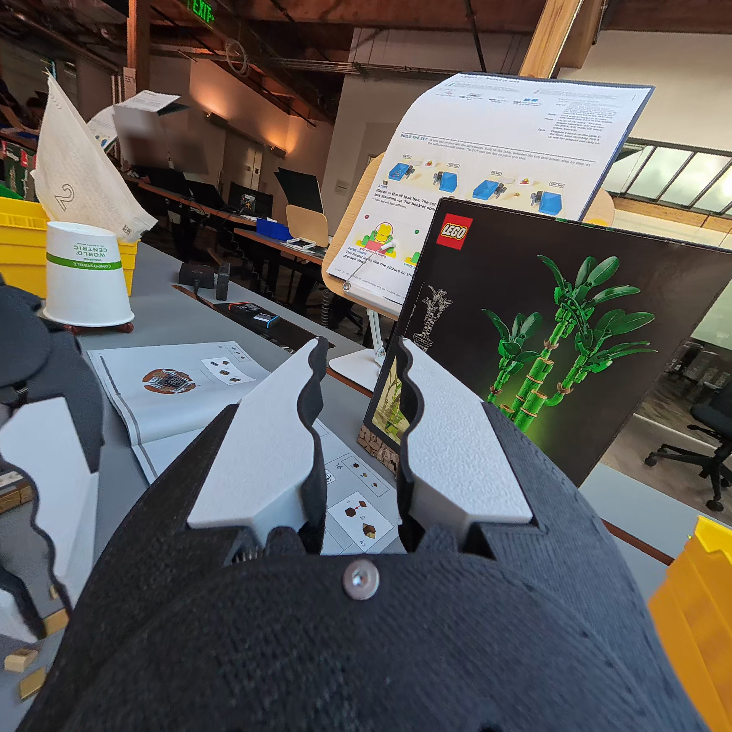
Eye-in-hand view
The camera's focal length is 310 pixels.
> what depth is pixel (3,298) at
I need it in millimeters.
140mm
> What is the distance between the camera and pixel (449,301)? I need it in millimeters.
266mm
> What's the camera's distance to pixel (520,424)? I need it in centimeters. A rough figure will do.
24cm
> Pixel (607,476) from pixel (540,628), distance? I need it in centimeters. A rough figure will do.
54cm
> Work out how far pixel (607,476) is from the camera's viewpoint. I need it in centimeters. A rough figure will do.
45cm
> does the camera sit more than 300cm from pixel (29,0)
Yes
